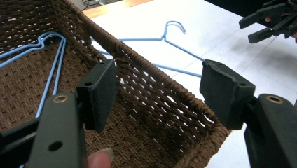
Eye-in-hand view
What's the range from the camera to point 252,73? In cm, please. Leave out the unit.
33.9
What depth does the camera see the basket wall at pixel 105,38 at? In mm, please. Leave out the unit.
199
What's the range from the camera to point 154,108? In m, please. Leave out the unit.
0.180
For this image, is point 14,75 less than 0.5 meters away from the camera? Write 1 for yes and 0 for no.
1
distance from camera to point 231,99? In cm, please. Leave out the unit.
8.0
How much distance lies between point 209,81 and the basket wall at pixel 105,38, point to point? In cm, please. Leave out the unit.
14.9
